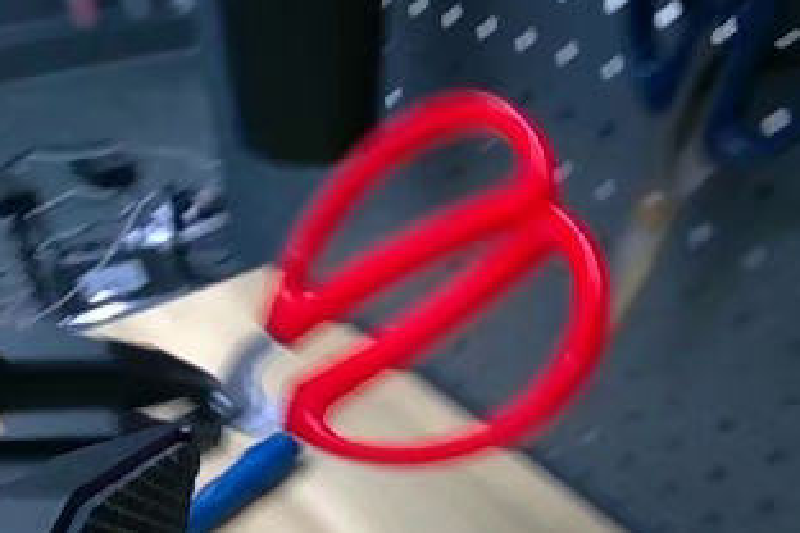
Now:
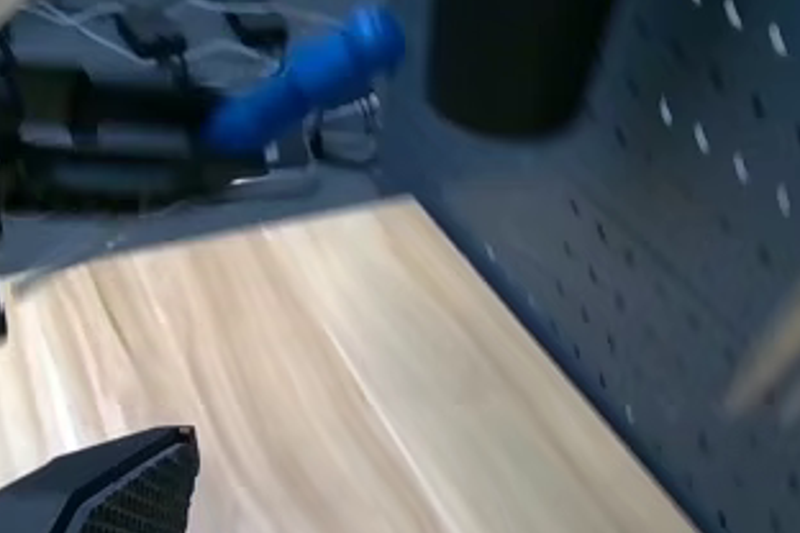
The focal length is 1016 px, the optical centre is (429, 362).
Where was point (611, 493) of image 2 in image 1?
[485, 477]
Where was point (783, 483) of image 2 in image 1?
[624, 424]
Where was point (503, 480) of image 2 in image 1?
[385, 485]
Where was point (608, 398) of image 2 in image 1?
[470, 398]
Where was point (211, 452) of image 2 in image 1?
hidden
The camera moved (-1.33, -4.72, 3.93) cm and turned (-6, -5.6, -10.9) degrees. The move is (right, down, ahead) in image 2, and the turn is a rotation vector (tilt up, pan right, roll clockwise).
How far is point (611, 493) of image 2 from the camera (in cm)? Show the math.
Same point in image 1: (485, 477)
Lens distortion: small
Corrected for the turn = (485, 477) rotated by (6, 5.6, 10.9) degrees = (571, 389)
Shift in y = 389 - 493 = -104 px
Pixels from centre = 389 - 362 = 27 px
Depth = (focal length · move down - pixels from centre · move ahead) / shift = (1016 · (-4.72) - 27 · 3.93) / (-104) = (-4795.52 - 106.11) / (-104) = -4901.63 / (-104) = 47.1 cm
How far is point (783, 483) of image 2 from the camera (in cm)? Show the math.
Same point in image 1: (624, 424)
Lens distortion: small
Corrected for the turn = (624, 424) rotated by (6, 5.6, 10.9) degrees = (723, 364)
Shift in y = 364 - 483 = -119 px
Pixels from centre = 364 - 362 = 2 px
Depth = (focal length · move down - pixels from centre · move ahead) / shift = (1016 · (-4.72) - 2 · 3.93) / (-119) = (-4795.52 - 7.86) / (-119) = -4803.38 / (-119) = 40.4 cm
